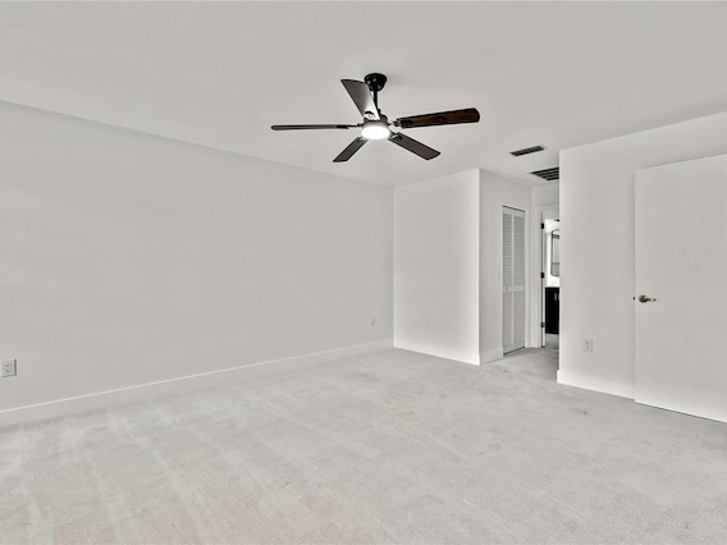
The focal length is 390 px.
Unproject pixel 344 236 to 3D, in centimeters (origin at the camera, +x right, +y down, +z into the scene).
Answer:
(-25, -48, 505)

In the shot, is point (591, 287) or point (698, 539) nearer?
point (698, 539)

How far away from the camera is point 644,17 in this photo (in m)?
1.89

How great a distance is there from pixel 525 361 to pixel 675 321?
1.79 metres

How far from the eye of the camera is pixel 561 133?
3399mm

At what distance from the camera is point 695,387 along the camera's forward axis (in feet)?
9.95

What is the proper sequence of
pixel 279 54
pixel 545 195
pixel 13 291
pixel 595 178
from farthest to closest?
1. pixel 545 195
2. pixel 595 178
3. pixel 13 291
4. pixel 279 54

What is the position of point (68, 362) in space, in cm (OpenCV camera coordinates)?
(-235, 72, 306)

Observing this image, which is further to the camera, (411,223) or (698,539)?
(411,223)

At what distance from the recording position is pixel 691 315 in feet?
10.0

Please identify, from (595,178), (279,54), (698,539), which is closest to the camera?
(698,539)

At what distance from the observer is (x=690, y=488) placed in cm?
202

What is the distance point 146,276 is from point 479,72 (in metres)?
3.13

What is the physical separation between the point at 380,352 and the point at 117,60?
4.15m

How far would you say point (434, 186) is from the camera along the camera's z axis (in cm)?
508

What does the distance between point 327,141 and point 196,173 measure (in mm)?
1313

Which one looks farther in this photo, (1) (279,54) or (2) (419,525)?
(1) (279,54)

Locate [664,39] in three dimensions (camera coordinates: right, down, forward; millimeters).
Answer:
(1597, -1239, 2058)

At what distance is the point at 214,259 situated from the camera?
12.6ft

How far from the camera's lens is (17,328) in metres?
2.85

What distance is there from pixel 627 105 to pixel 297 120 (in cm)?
247

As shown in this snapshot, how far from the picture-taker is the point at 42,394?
2.95m

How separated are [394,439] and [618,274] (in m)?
2.56
